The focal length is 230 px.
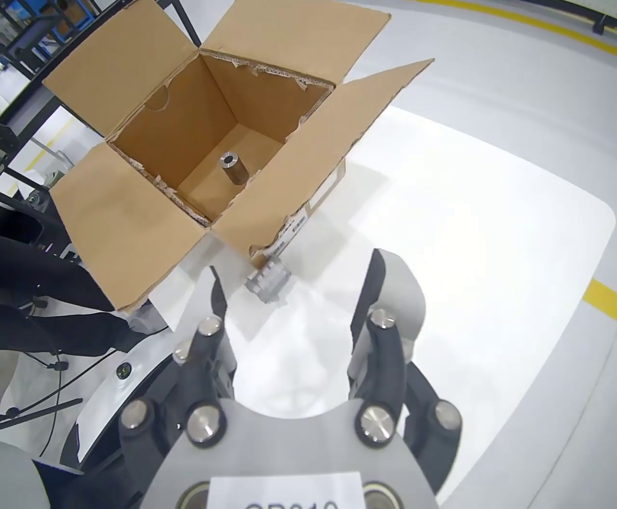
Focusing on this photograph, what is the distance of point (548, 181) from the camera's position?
0.332m

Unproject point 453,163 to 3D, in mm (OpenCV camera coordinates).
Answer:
(258, -154, 379)

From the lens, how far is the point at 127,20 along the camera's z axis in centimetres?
32.9

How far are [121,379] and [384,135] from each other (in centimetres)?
92.5

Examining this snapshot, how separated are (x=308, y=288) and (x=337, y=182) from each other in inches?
7.81

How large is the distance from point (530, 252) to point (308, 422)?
0.411 meters

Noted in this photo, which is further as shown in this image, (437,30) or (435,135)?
(437,30)

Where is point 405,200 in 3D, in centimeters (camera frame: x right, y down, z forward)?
(17.1, -8.8, 38.0)

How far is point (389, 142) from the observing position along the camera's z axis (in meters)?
0.423

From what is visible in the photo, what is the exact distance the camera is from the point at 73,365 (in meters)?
1.216

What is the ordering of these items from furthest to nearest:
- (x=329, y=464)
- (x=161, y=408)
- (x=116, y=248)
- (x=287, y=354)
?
(x=287, y=354) → (x=116, y=248) → (x=161, y=408) → (x=329, y=464)

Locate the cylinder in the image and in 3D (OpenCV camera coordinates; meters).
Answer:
(233,168), at (-0.127, -0.157, 0.427)

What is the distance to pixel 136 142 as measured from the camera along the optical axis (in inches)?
15.76

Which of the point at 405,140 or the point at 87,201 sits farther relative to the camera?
the point at 405,140

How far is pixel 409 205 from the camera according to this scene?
375mm

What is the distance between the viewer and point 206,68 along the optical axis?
40.8cm

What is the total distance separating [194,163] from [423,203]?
468 mm

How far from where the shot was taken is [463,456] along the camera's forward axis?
25.7 centimetres

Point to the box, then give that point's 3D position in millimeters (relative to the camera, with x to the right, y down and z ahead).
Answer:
(120,202), at (-232, -67, 290)
